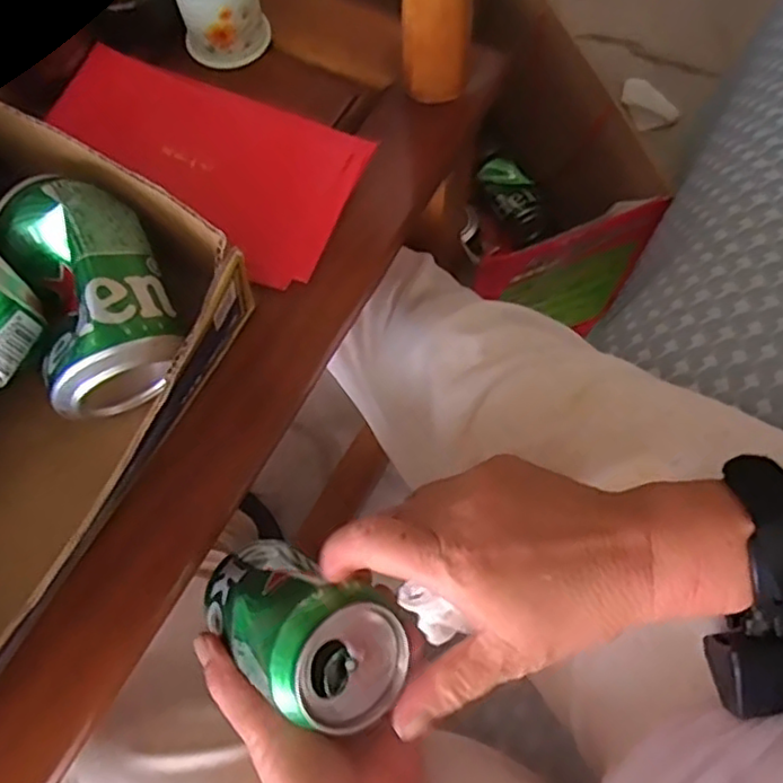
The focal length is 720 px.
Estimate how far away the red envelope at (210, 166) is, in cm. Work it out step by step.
Edge pixels: (66, 87), (335, 223)
Actual size ~ 17.0 cm
Size in the image = sqrt((335 - 66)**2 + (223 - 87)**2) = 301 px
Depth = focal length * actual size / size in the image = 720 * 17.0 / 301 = 40.7 cm
